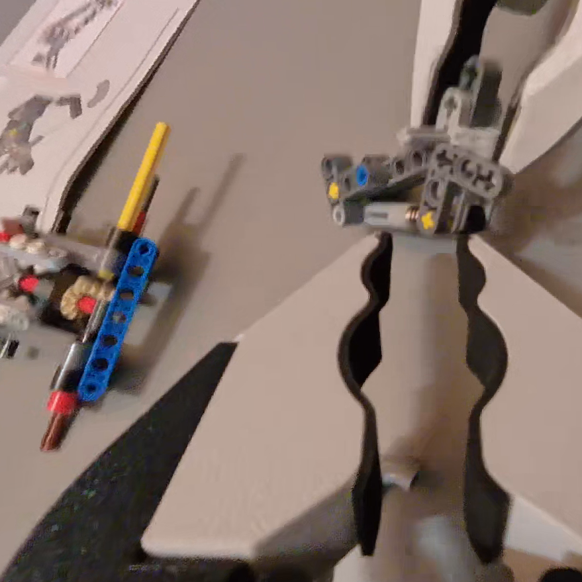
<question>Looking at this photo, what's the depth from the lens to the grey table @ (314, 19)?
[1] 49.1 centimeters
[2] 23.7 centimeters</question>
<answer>[2] 23.7 centimeters</answer>
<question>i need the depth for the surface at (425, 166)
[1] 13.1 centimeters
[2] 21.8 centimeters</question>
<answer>[1] 13.1 centimeters</answer>
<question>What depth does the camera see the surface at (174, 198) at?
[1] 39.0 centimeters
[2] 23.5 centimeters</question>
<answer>[2] 23.5 centimeters</answer>
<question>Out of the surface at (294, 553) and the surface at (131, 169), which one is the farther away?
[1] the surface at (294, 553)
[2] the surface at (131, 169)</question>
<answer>[2] the surface at (131, 169)</answer>
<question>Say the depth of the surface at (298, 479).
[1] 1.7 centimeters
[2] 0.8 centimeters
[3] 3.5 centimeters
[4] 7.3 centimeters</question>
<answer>[4] 7.3 centimeters</answer>
